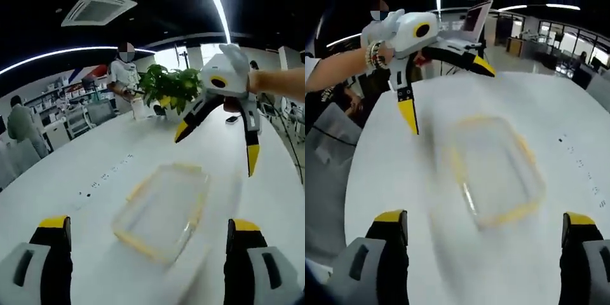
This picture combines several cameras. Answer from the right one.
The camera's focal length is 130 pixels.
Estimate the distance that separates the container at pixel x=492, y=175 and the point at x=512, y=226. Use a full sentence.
From the container at pixel x=492, y=175 to the point at x=512, y=226 it is 10.3 centimeters.
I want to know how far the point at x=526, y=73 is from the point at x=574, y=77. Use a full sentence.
The straight-line distance between the point at x=526, y=73 and the point at x=574, y=77 is 423.5 centimeters.
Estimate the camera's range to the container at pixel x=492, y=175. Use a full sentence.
The range from the camera to the container at pixel x=492, y=175 is 24.8 centimeters.
